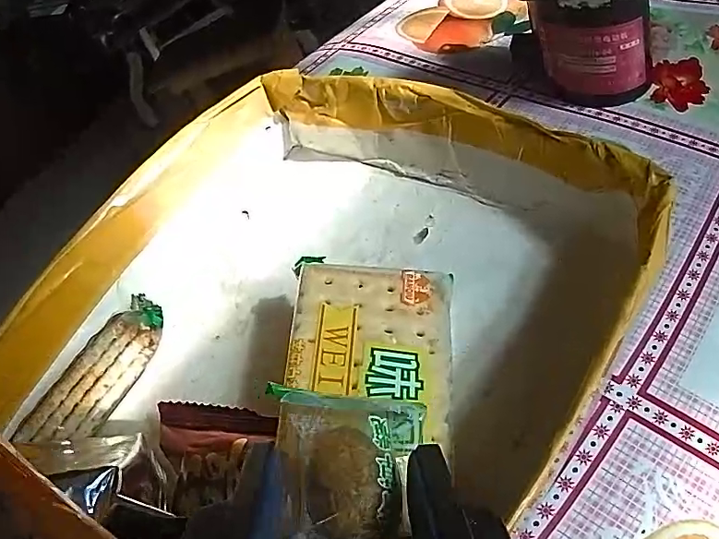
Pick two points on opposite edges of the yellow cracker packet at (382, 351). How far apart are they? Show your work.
True size: about 4.7 cm
Edges: (289, 342), (450, 358)
Size in pixels = sqrt((450 - 289)^2 + (358 - 342)^2) = 162 px
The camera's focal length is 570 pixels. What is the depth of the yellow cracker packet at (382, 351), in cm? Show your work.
Depth = focal length * true size / size in pixels = 570 * 4.7 / 162 = 16.5 cm
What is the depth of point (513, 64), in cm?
27.5
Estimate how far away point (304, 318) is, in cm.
16.6
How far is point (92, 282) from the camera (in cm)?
22.4
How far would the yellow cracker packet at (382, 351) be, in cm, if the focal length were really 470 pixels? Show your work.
Depth = focal length * true size / size in pixels = 470 * 4.7 / 162 = 13.6 cm
